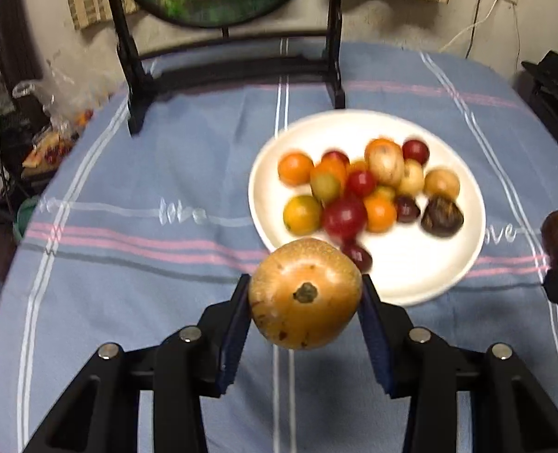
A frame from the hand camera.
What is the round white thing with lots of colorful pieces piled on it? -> A plate.
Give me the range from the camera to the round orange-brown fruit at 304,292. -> Roughly 10 cm
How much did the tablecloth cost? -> The photo can't tell me its price.
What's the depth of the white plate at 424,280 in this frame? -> Roughly 24 cm
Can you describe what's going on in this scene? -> A black gripper is holding a round orange-brown item above a table covered with a blue striped cloth. Just beyond it is a white plate of round, fruit-like items in orange, yellow, red and dark maroon. A dark frame stands at the back of the table, and some clutter is visible off to the left.
